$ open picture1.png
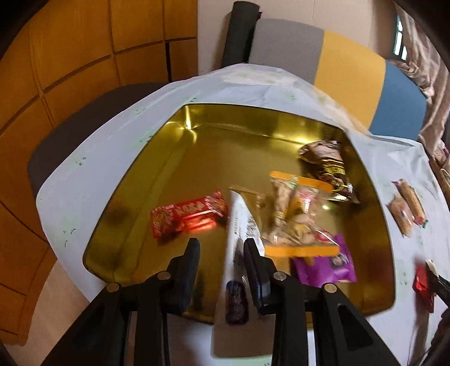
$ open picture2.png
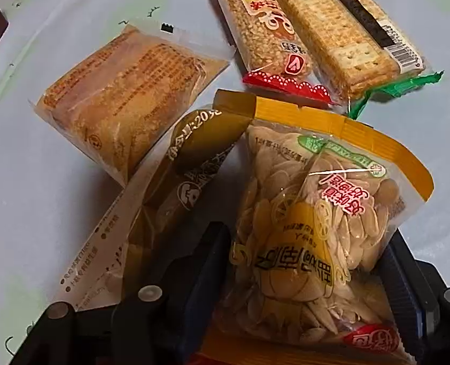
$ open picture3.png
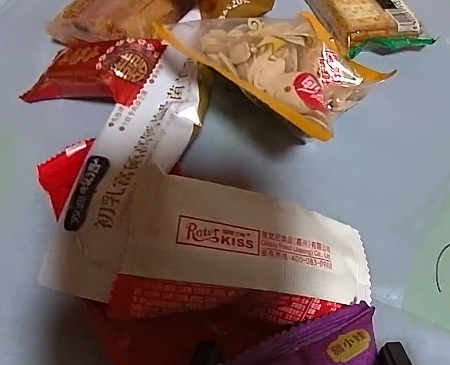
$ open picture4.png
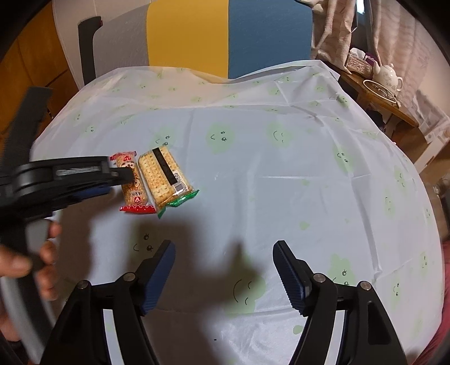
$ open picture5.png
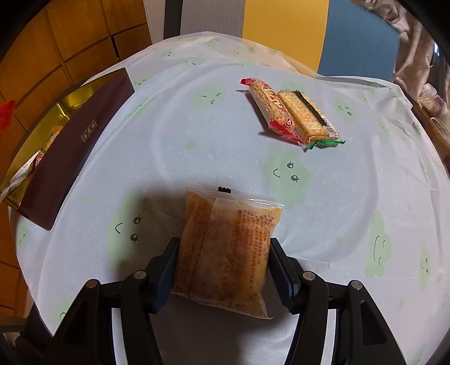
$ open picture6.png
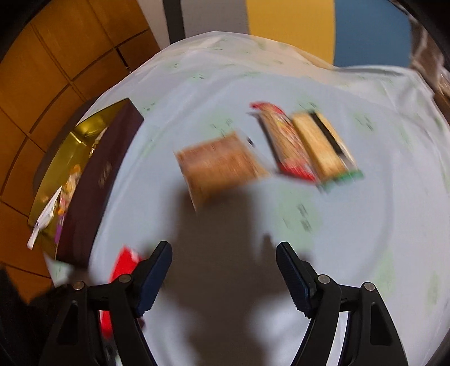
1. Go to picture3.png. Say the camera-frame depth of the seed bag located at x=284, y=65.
Roughly 13.4 cm from the viewpoint.
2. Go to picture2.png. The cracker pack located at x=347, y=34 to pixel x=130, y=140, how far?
About 11.5 cm, straight-line.
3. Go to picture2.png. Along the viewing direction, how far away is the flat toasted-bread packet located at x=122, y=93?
14.0 cm from the camera.
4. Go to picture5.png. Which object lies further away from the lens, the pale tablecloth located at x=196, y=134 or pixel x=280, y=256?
The pale tablecloth located at x=196, y=134.
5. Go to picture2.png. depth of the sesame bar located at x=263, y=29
Maybe 14.0 cm.
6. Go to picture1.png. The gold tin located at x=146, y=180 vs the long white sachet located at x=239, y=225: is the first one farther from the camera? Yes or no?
Yes.
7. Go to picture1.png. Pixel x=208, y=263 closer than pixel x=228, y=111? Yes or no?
Yes.
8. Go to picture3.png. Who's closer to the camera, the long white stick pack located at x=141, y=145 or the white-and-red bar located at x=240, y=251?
The white-and-red bar is in front.
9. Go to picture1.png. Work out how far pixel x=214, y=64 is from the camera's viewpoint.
Around 107.6 cm.
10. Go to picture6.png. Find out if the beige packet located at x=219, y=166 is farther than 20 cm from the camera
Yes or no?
No.
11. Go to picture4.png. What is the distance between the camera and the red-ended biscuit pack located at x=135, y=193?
It's 19.5 cm away.
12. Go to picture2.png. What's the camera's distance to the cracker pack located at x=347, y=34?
The camera is 14.3 cm from the cracker pack located at x=347, y=34.
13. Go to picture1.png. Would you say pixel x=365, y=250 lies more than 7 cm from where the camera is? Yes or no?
Yes.
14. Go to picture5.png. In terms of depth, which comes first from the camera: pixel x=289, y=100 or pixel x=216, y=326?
Pixel x=216, y=326 sits closer.
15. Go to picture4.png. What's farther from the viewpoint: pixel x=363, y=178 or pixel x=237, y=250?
It's pixel x=363, y=178.
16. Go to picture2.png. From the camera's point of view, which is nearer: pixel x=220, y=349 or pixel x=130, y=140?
Pixel x=220, y=349 is nearer the lens.
